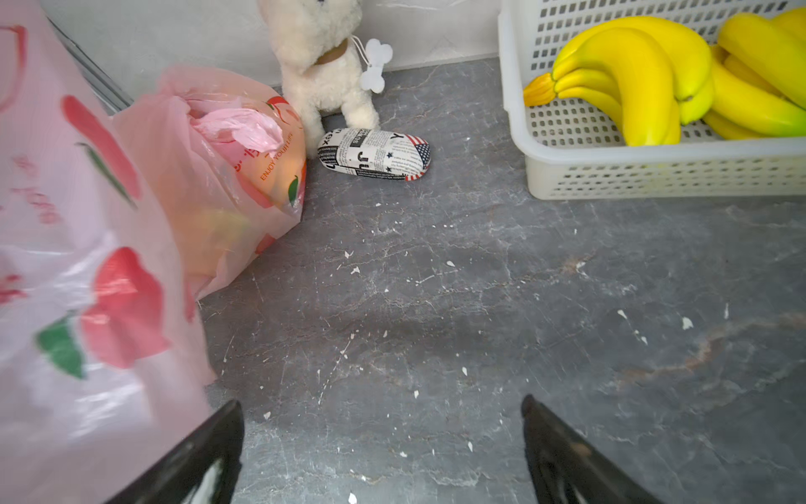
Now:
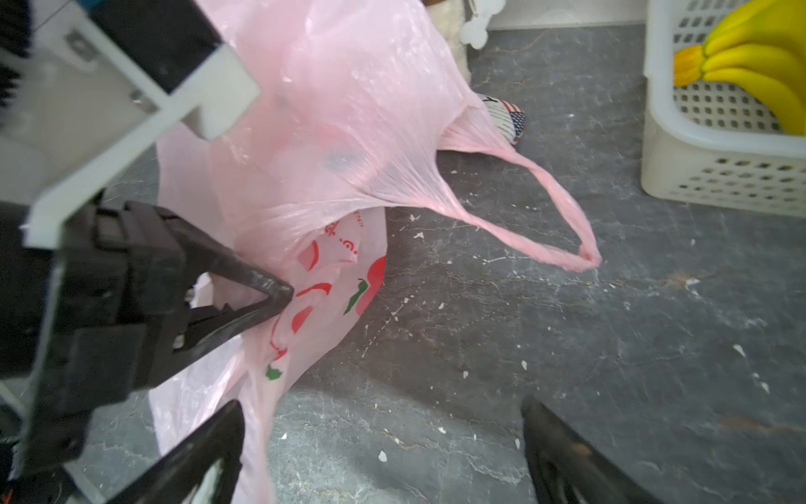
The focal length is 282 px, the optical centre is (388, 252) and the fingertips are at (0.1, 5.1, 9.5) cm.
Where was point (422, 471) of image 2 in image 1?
[391, 501]
